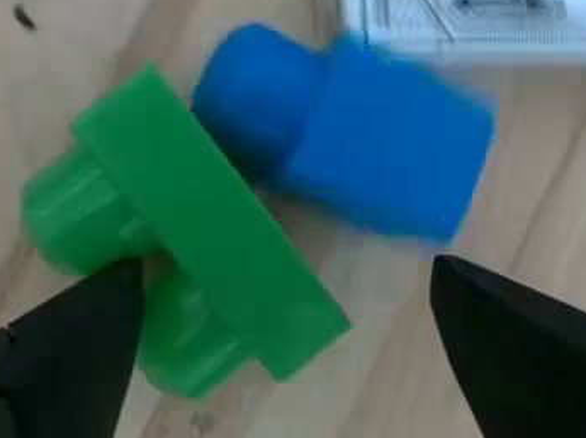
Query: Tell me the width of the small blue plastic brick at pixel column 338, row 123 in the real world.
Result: 0.030 metres
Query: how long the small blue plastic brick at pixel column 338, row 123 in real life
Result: 0.058 metres
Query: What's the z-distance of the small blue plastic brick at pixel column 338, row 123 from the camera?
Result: 0.102 metres
